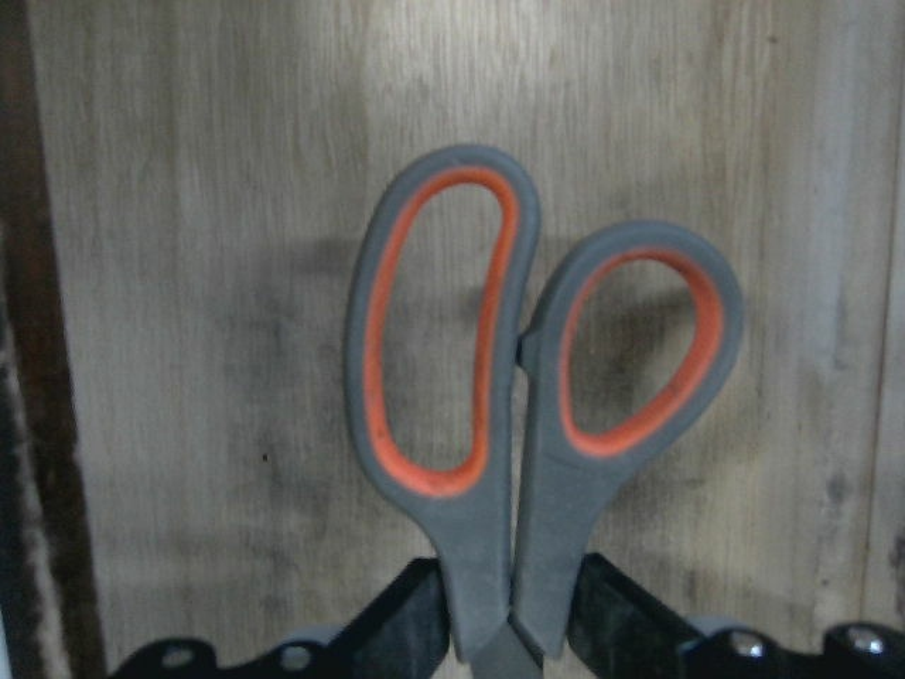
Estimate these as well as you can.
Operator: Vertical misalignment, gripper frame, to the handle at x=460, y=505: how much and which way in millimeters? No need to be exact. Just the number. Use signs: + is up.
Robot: 26
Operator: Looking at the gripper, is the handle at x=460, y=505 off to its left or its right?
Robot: left
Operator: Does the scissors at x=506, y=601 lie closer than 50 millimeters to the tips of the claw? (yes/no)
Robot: yes
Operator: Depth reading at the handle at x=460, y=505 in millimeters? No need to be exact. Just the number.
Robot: 136
